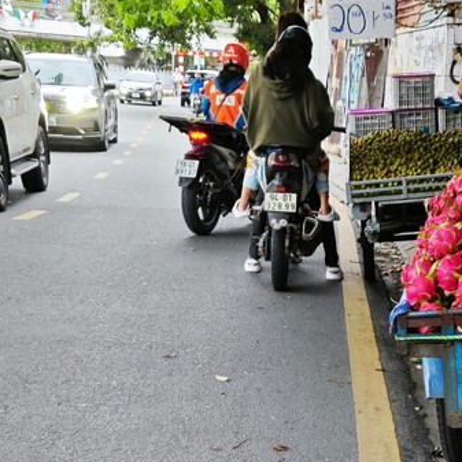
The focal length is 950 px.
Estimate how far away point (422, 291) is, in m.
3.523
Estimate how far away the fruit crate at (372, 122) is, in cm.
764.5
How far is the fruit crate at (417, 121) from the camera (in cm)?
787.7
